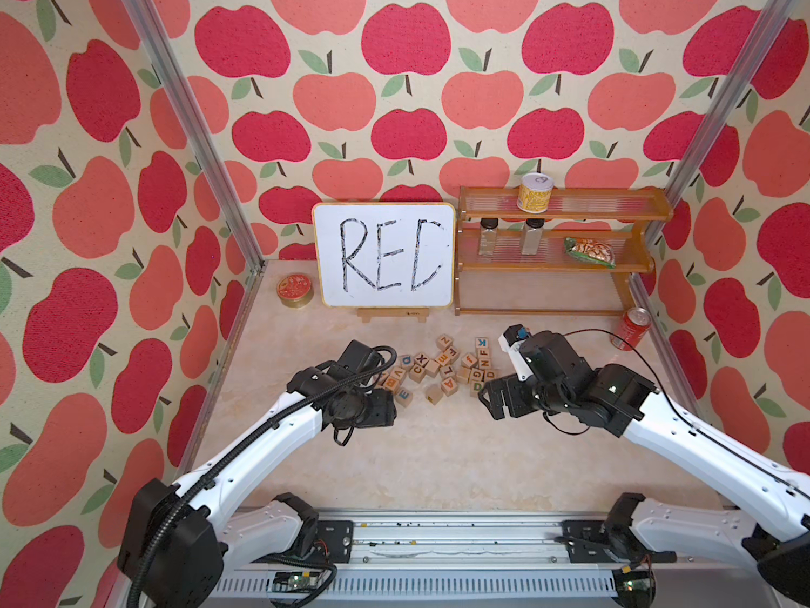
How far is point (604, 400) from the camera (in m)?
0.499
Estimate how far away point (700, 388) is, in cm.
97.5
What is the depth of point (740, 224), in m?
0.848
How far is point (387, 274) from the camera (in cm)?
101.6
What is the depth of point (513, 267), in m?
1.006
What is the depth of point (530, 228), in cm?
97.1
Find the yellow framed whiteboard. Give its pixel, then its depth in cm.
(372, 254), 99.3 cm
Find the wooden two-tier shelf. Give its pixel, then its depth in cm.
(585, 254), 97.2 cm
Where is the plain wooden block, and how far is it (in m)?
(436, 392), 0.941 m
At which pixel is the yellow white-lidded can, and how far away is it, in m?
(532, 200), 0.903 m
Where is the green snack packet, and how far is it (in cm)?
(600, 253), 96.2 cm
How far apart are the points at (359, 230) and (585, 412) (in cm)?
66.2
